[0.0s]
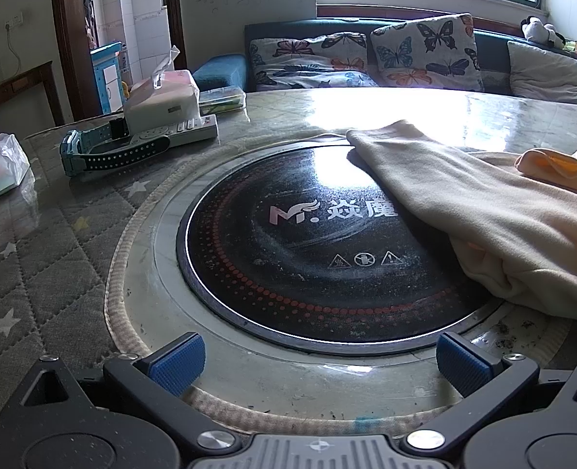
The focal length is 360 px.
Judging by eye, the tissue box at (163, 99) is 362 mm from the camera.
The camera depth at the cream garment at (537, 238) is 164 mm.
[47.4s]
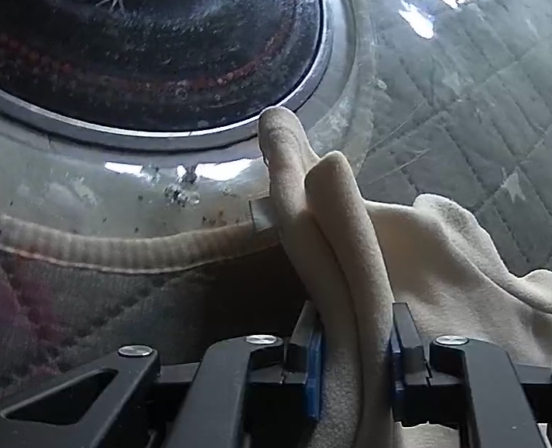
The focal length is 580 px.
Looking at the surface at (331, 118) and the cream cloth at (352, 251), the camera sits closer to the cream cloth at (352, 251).
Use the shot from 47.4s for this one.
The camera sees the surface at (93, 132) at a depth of 177 mm.
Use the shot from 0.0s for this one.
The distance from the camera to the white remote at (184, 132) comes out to 342 mm.
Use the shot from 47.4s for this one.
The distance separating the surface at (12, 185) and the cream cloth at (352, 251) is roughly 98 mm.
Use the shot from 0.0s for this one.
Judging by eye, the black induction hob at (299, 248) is 209 mm from the camera.
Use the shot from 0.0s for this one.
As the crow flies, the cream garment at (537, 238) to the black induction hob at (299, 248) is 138 mm.
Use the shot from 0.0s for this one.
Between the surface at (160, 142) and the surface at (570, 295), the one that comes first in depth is the surface at (570, 295).
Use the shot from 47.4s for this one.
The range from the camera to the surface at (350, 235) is 148 mm.
